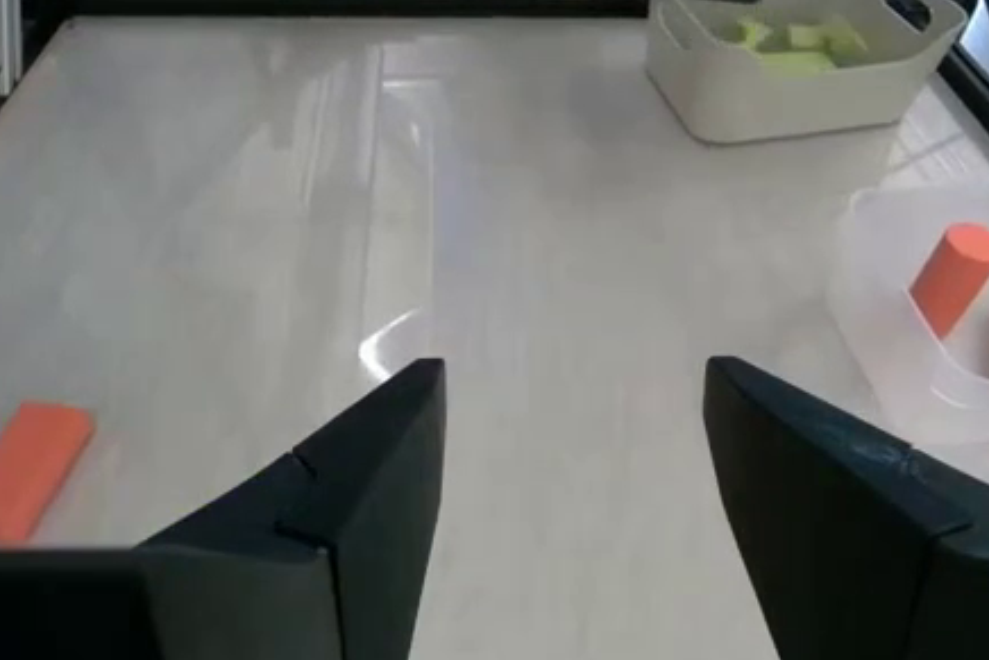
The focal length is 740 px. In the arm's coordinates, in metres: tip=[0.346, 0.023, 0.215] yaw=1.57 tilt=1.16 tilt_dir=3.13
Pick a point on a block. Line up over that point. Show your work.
Block: at (17, 479)
Spot straight below the gripper: below the picture
Gap right in the picture ≈ -0.222 m
Gap up in the picture ≈ 0.094 m
Picture right, in the arm's axes = (cos(yaw), sin(yaw)) = (cos(1.57), sin(1.57)) = (0.001, 1.000)
Picture up, in the arm's axes = (-sin(yaw), cos(yaw)) = (-1.000, 0.001)
Move = gap right × picture right + gap up × picture up = -0.222 × (0.001, 1.000) + 0.094 × (-1.000, 0.001) = (-0.094, -0.222) m
Target = tip + move = (0.346, 0.023) + (-0.094, -0.222) = (0.252, -0.199) m
Distance to move = √((-0.094)² + (-0.222)²) = 0.241 m
Lined up before moving (within 0.02 m)? 0.241 ≥ 0.02, so no
